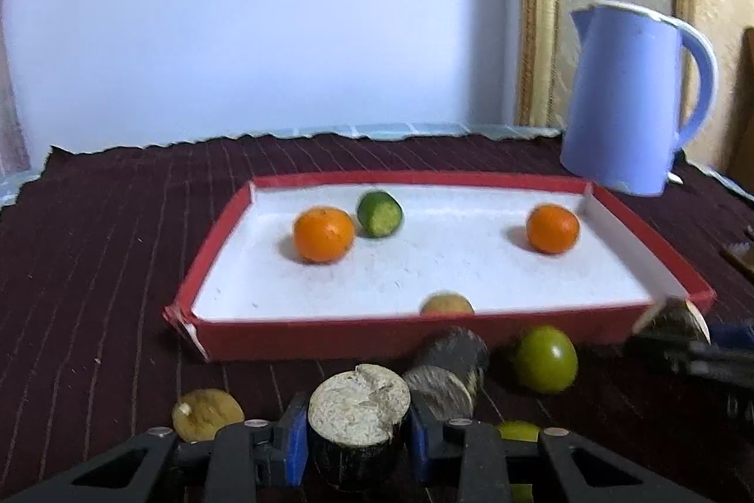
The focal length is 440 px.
How far off is the blue kettle at column 624, row 135 from the smaller orange at column 324, row 233?

about 38.4 cm

What's the minimum gripper opening that fits around the smaller orange at column 324, row 233?

about 4.1 cm

Work out how far the dark maroon striped cloth at column 46, row 355 is from the red-rimmed white tray at column 249, row 299.

about 13.7 cm

